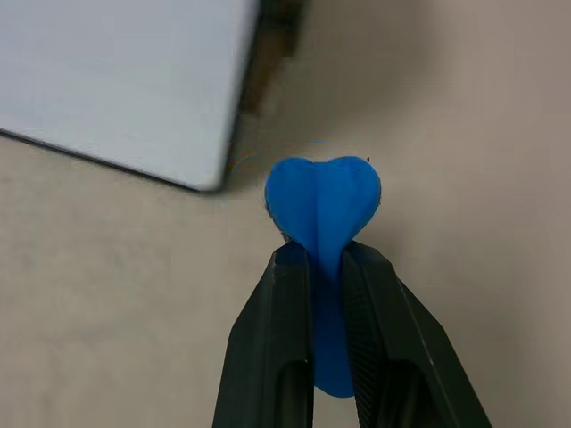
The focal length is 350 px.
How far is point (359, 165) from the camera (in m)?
0.10
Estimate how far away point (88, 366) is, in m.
0.14
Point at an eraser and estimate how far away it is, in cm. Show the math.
Pixel: (323, 201)
Edges: (322, 162), (322, 390)
Span in the image = 390 - 162 = 228 px
Actual span ≈ 6.2 cm
Distance = focal length * actual span / span in the image = 350 * 6.2 / 228 = 9.5 cm
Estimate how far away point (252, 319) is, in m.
0.07
